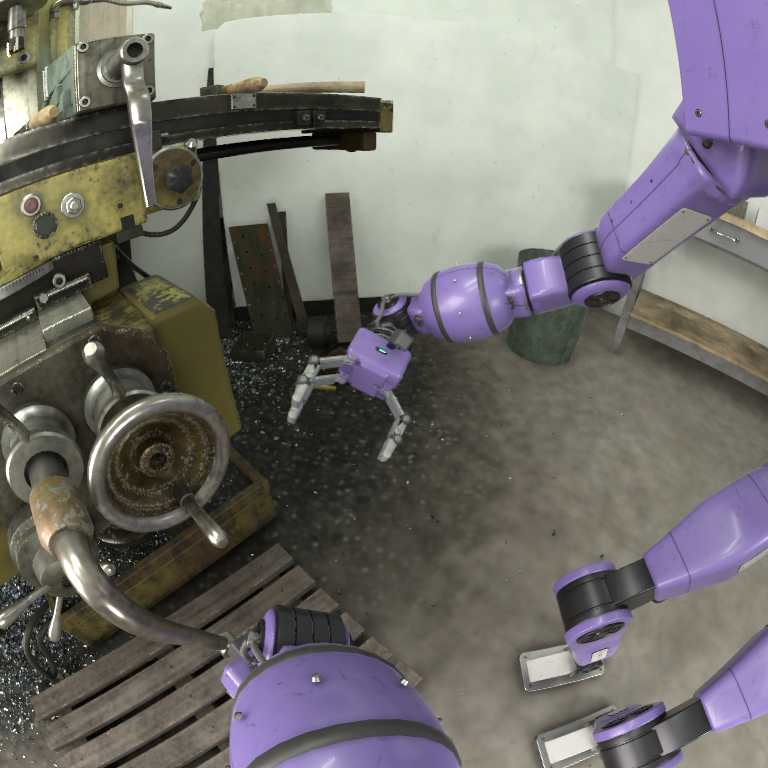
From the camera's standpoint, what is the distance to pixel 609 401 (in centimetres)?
149.8

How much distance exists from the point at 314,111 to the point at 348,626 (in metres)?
1.098

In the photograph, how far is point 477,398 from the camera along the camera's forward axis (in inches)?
58.96

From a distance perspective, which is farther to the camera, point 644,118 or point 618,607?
point 644,118

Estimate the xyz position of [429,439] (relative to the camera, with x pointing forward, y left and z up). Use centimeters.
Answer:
(131.3, -15.2, -18.6)

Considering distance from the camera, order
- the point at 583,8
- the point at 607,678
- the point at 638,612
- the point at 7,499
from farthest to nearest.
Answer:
the point at 583,8 > the point at 638,612 > the point at 607,678 > the point at 7,499

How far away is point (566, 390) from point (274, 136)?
1.676m

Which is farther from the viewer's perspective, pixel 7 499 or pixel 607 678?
pixel 607 678

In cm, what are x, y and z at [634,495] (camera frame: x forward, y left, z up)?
(109.5, -82.9, -36.9)

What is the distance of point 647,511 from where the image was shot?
1.039 meters

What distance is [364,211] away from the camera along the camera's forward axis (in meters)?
1.745

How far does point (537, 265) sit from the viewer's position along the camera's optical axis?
0.529 m

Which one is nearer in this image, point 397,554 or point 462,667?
point 462,667

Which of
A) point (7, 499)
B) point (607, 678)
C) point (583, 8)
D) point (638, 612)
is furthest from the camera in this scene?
point (583, 8)

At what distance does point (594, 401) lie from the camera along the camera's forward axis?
149.7 cm

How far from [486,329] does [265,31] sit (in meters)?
1.654

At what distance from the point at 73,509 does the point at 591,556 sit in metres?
1.148

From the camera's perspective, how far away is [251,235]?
1683 millimetres

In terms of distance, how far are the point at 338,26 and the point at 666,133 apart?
1780 millimetres

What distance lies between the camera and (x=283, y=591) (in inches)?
31.30

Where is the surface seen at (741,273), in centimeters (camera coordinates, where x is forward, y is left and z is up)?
(153.4, -202.2, 62.5)

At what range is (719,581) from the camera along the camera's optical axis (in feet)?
1.100

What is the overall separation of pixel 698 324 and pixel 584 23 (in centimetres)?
177.3
